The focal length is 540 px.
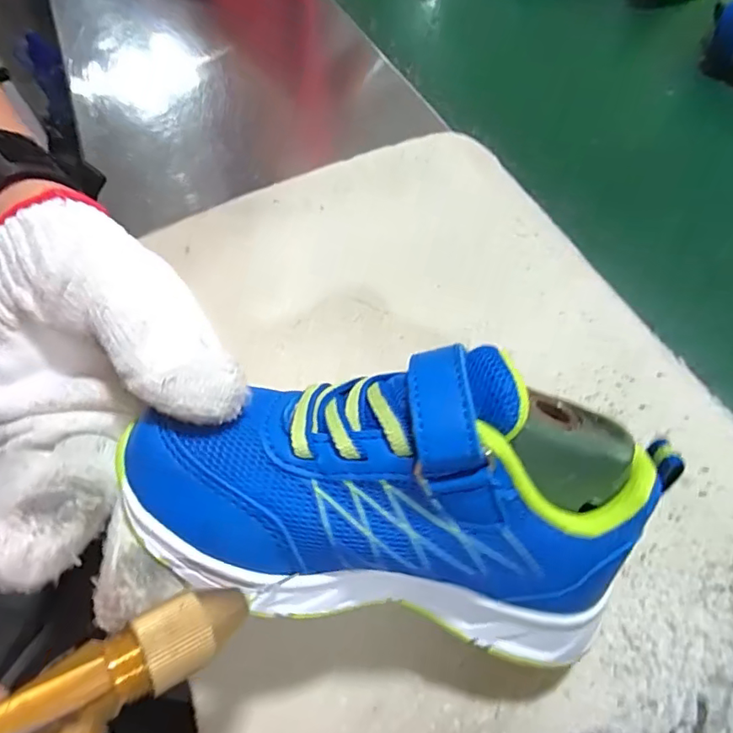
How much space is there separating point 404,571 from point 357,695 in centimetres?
6.6

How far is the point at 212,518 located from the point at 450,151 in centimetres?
27.1

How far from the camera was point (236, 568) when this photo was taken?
0.473 ft

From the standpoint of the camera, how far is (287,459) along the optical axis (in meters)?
0.141

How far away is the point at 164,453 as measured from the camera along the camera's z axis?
5.70 inches

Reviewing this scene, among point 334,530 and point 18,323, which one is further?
point 18,323

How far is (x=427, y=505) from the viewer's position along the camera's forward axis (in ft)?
0.453

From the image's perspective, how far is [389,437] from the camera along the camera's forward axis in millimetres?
136

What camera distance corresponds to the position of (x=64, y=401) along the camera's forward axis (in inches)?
7.10

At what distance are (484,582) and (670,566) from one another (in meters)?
0.094

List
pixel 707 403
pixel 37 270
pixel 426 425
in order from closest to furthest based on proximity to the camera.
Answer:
pixel 426 425 < pixel 37 270 < pixel 707 403

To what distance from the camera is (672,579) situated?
19.6 centimetres

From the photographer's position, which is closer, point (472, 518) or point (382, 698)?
point (472, 518)

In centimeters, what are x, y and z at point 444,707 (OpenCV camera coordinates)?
(2.6, 11.5, 18.1)

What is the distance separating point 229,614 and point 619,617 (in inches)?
5.44

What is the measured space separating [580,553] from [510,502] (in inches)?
1.08

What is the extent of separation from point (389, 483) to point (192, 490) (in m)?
0.052

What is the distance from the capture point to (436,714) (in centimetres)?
18.0

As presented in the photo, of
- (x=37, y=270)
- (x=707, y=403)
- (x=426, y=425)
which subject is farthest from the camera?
(x=707, y=403)

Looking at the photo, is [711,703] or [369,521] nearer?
[369,521]

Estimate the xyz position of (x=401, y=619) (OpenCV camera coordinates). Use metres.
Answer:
(0.013, 0.092, 0.194)

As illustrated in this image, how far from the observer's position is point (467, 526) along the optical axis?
14.0 cm

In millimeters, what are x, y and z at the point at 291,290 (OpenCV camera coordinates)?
(-40, -41, 286)
